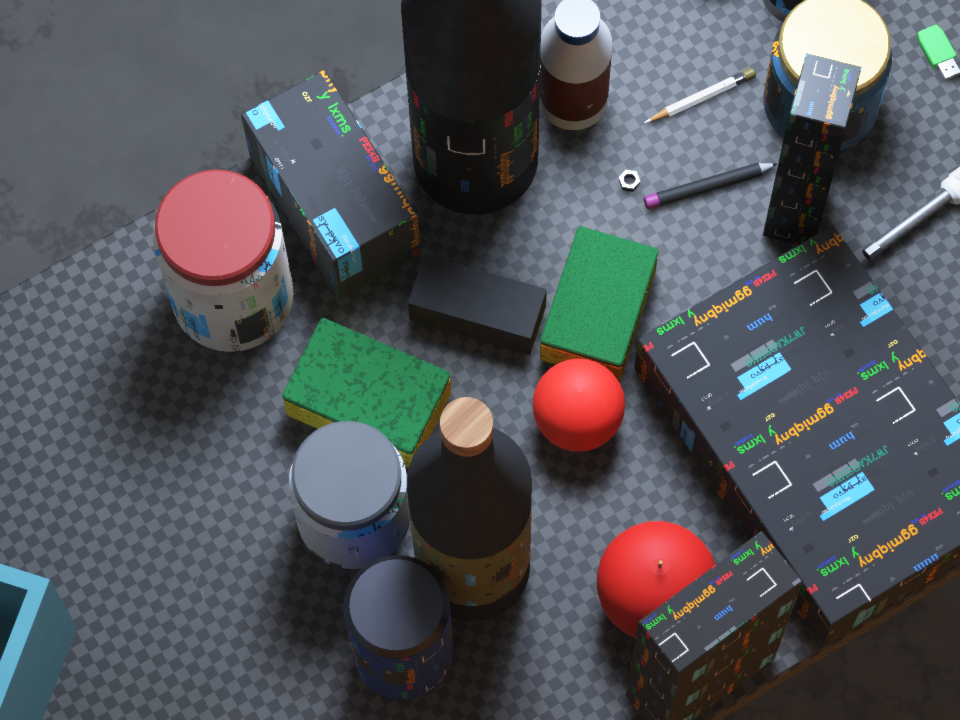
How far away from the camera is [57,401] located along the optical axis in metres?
1.94

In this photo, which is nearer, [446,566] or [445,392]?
[446,566]

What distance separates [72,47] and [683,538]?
3.747 feet

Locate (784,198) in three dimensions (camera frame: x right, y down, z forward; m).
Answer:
(0.204, -0.108, 1.902)

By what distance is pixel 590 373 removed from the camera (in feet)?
6.16

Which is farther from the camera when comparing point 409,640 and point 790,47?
point 790,47

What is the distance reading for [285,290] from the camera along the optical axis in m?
1.91

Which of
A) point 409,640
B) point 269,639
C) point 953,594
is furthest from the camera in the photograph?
point 953,594

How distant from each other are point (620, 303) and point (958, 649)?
0.77 metres

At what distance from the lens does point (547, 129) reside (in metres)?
2.00

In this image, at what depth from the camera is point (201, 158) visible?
106.83 inches

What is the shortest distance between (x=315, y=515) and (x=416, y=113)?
0.906 feet

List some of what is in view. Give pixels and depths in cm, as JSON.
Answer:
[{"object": "bottle", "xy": [575, 66], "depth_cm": 191.0}, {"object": "nut", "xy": [631, 175], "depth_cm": 198.4}]

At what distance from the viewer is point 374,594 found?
1.76 meters

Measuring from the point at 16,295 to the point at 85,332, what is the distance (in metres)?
0.06

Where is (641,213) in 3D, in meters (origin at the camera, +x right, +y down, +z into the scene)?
(0.112, -0.102, 1.978)

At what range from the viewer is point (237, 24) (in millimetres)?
2761

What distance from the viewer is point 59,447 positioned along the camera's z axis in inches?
75.76
